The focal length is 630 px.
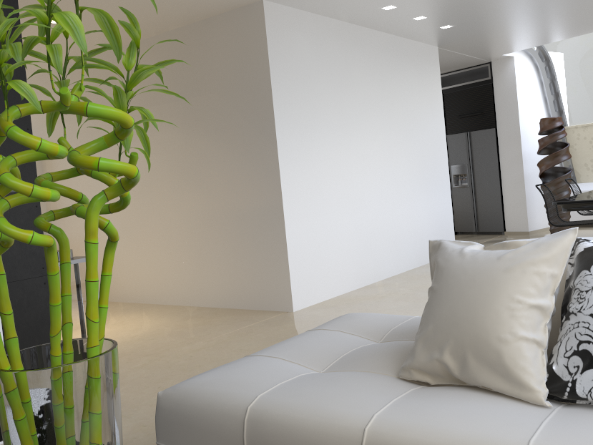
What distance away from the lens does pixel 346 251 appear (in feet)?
22.0

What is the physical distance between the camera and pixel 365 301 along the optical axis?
6120 mm

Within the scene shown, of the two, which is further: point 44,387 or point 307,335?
point 307,335

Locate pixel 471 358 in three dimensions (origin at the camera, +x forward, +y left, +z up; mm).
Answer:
(1993, -546, -424)

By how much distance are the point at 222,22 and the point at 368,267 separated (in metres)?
3.02

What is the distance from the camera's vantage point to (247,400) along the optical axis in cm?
219

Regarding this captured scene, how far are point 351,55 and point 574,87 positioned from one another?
17.8 ft

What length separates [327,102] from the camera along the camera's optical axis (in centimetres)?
656

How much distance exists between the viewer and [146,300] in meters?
7.20

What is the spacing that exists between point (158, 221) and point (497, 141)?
6.23 metres

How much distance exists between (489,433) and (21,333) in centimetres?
260

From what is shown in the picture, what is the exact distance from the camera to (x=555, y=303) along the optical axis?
2.14 m

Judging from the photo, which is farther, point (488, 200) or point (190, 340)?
point (488, 200)

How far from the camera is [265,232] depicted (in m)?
6.05

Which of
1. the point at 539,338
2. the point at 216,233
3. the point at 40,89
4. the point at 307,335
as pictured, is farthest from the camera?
the point at 216,233

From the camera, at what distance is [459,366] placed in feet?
6.69

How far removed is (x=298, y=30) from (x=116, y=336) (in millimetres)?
3362

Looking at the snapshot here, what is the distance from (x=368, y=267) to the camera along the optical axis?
7051 millimetres

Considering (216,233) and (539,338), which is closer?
(539,338)

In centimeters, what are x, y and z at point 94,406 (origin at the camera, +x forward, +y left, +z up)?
(101, 32, -29)

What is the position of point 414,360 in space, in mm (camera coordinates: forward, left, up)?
(2172, -401, -468)

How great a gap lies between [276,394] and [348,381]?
0.82 ft

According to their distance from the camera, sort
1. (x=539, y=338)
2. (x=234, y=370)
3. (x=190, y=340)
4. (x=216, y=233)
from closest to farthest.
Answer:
(x=539, y=338) → (x=234, y=370) → (x=190, y=340) → (x=216, y=233)
